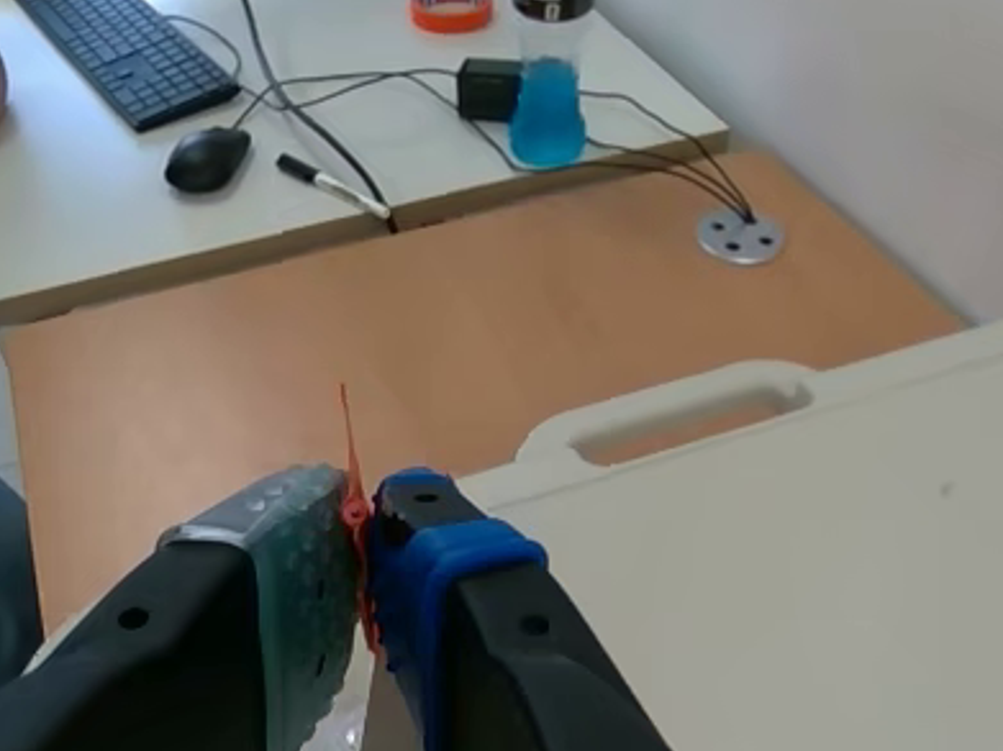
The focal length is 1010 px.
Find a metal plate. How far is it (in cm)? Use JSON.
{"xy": [745, 244], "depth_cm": 84.1}
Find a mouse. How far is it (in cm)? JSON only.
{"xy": [209, 157], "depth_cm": 89.4}
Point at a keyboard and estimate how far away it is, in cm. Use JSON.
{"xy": [147, 67], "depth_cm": 102.5}
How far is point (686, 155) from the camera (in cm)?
93.9
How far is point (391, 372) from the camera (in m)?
0.752
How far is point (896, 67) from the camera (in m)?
0.767
